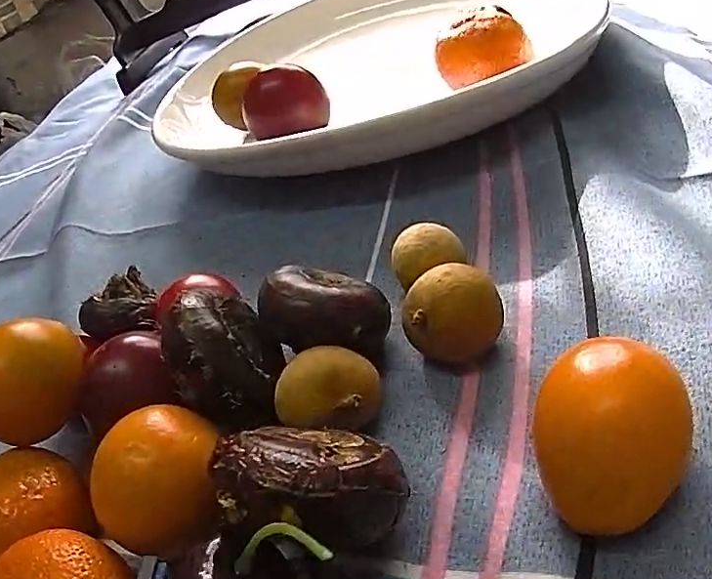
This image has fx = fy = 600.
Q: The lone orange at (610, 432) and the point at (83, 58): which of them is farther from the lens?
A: The point at (83, 58), I'd say.
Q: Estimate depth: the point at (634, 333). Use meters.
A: That's 0.146 metres.
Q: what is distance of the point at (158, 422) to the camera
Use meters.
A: 0.134 metres or so.
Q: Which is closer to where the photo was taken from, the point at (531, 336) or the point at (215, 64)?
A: The point at (531, 336) is closer to the camera.
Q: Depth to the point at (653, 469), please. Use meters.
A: It's 0.099 metres away.
